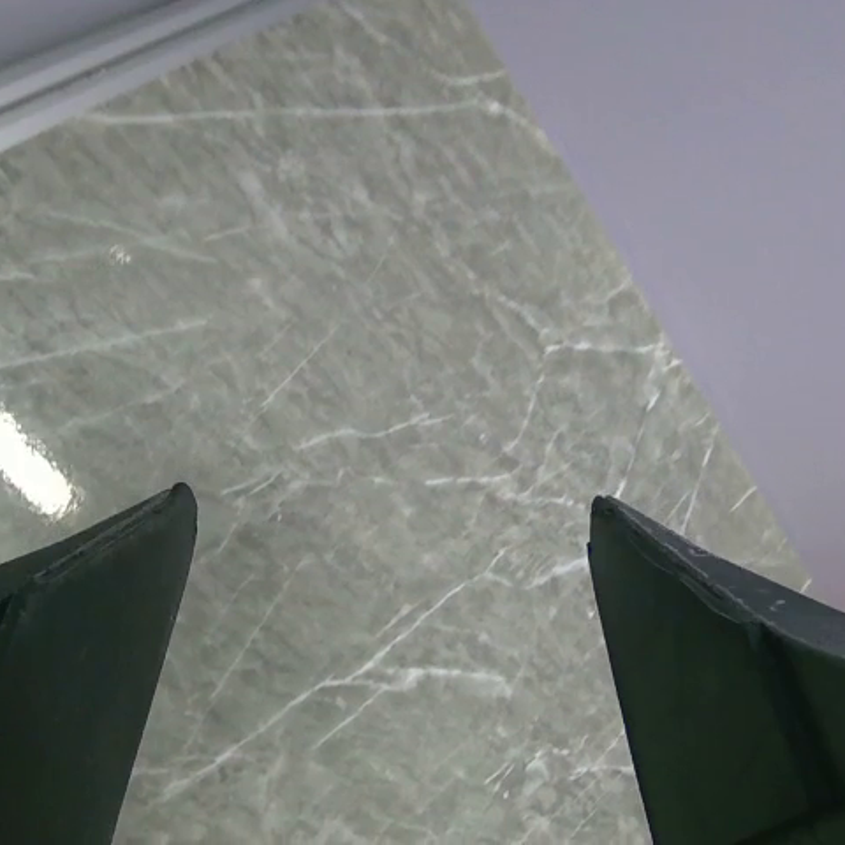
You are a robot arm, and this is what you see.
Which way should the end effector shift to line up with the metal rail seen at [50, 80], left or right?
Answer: left
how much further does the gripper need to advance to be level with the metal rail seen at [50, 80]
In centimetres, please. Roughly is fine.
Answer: 31
